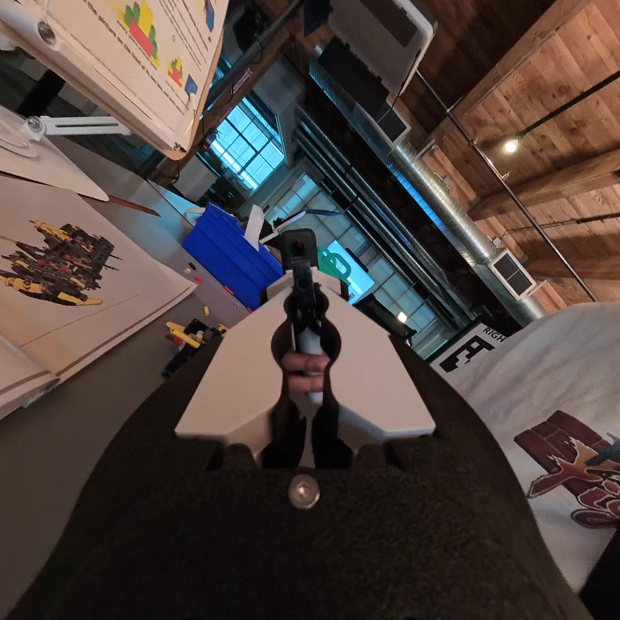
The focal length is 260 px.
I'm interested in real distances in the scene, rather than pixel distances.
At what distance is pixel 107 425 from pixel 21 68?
4.47m

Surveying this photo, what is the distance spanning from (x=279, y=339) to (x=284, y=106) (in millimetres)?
6264

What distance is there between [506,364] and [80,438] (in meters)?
0.40

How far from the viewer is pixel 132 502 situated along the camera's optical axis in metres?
0.05

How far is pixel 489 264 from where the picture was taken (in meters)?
3.51

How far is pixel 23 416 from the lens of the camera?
0.433ft

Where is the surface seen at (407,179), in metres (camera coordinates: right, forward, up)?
(1.314, 3.499, 1.761)

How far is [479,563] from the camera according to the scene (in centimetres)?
4.1

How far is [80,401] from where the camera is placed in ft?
0.52

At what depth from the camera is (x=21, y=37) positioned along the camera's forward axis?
0.20 m

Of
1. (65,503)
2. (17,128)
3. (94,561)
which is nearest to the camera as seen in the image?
(94,561)

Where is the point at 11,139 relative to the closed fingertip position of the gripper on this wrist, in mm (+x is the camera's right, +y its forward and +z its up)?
(-348, 150, 184)

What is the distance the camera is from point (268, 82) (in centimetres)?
489.3

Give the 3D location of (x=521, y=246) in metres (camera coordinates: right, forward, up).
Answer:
(3.347, 4.113, 0.998)

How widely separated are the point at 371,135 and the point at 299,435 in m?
3.98

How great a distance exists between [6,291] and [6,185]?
0.527 feet

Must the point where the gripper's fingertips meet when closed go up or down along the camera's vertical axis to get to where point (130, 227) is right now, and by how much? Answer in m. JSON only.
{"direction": "up", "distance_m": 0.112}

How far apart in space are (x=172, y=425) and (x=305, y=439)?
29.9 cm

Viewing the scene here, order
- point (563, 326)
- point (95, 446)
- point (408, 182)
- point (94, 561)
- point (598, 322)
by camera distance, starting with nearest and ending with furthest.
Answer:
1. point (94, 561)
2. point (95, 446)
3. point (598, 322)
4. point (563, 326)
5. point (408, 182)

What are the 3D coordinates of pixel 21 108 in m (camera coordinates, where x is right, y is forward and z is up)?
(-1.789, 1.612, 1.250)

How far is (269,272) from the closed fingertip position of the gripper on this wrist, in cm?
38.5

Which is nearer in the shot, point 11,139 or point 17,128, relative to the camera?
point 11,139

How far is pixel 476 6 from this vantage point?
89.62 inches

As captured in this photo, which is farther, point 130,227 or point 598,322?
point 130,227

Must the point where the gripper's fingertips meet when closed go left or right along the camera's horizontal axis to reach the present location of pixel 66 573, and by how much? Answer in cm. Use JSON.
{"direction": "left", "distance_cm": 4.0}

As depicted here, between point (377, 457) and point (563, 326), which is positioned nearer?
point (377, 457)

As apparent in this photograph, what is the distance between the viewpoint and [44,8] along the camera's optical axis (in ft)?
0.67
